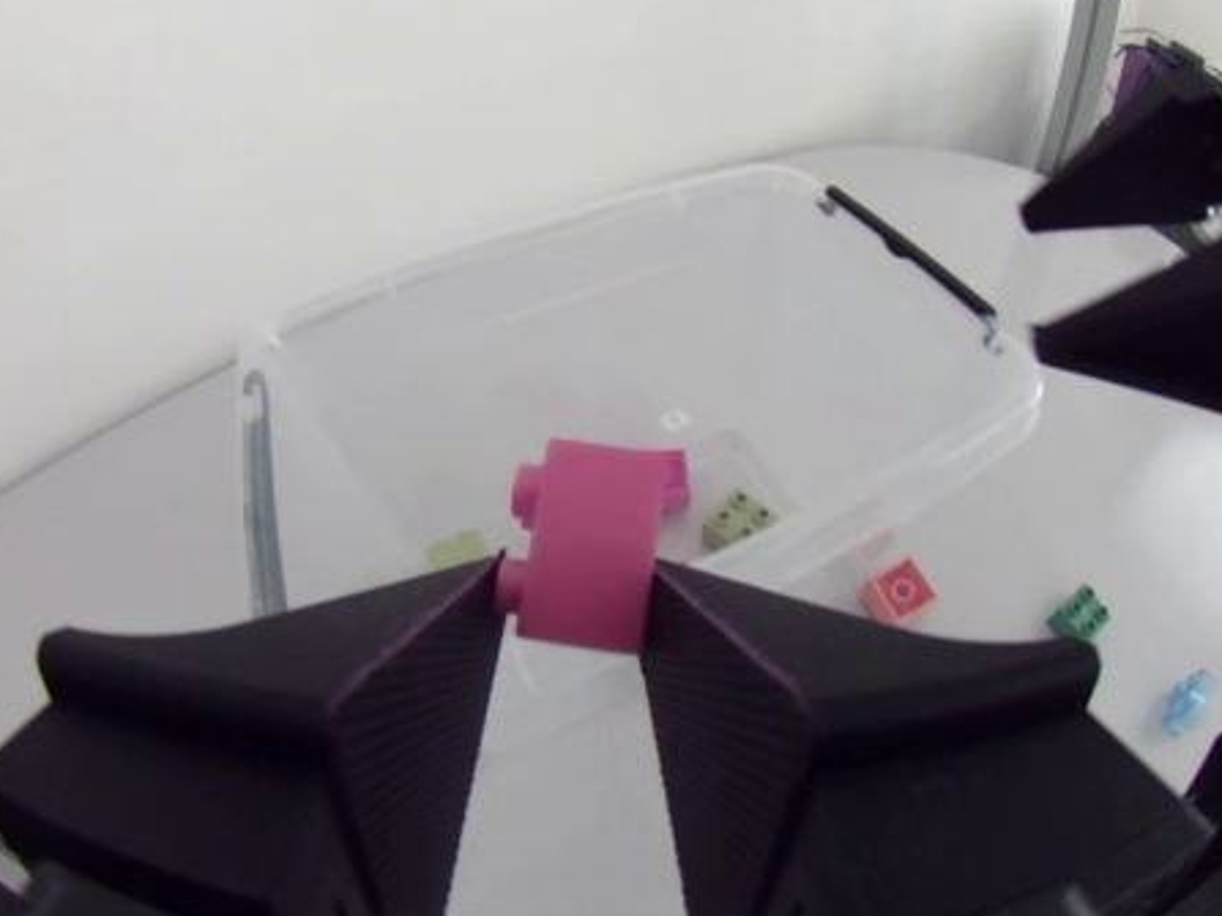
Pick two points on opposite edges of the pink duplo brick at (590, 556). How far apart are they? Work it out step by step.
True size: about 3.4 cm
Edges: (577, 647), (608, 444)
Size in the image = sqrt((608 - 577)^2 + (647 - 444)^2) = 205 px
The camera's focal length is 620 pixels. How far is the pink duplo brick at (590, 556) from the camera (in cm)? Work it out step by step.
Distance from the camera = focal length * true size / size in the image = 620 * 3.4 / 205 = 10.3 cm
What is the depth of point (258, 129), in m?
0.40
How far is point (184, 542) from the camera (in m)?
0.38
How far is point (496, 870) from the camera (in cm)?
23.5
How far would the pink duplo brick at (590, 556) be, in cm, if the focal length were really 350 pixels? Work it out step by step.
Distance from the camera = focal length * true size / size in the image = 350 * 3.4 / 205 = 5.8 cm
